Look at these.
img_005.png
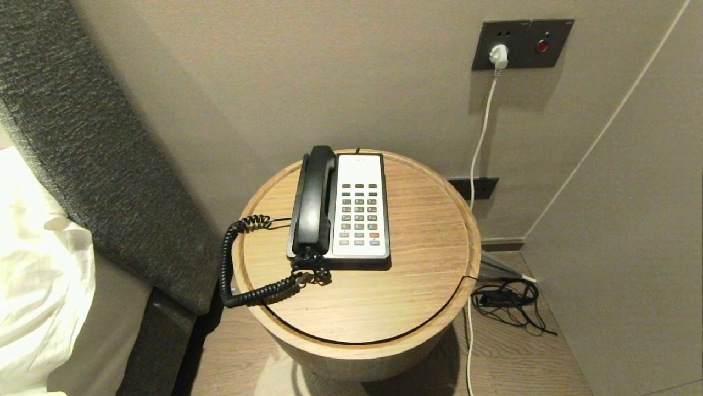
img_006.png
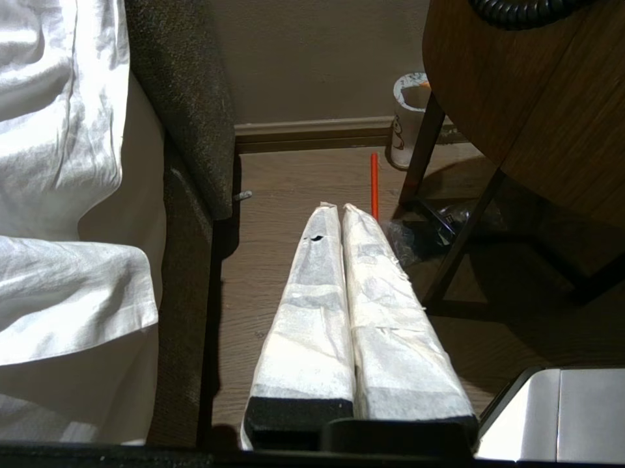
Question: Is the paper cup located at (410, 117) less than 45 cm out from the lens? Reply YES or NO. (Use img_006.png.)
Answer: NO

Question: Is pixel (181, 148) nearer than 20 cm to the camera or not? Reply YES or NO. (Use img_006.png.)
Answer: NO

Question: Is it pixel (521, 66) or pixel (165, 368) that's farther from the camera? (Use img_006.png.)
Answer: pixel (165, 368)

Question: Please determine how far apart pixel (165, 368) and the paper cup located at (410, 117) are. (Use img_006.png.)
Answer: 59.6 cm

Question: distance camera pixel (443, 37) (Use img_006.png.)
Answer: 36.8 cm

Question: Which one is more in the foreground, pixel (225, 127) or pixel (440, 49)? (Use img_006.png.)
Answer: pixel (440, 49)

